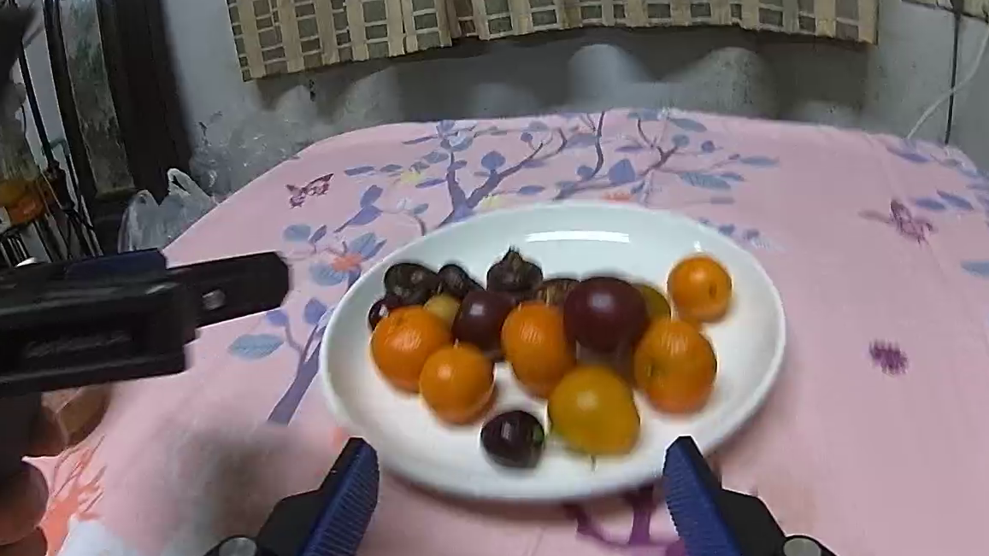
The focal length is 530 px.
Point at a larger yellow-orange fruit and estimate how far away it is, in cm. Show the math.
Position in the image: (674, 360)
Endpoints: (660, 409), (689, 323)
Span in pixels = √((689 - 660)² + (409 - 323)²) = 91 px
Actual span ≈ 4.2 cm
Distance from the camera = focal length · actual span / span in pixels = 530 · 4.2 / 91 = 24.5 cm
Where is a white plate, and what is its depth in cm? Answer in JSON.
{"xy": [573, 241], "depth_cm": 37.5}
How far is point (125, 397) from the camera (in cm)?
30.6
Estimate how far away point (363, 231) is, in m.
0.457
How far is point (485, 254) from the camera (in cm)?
37.8
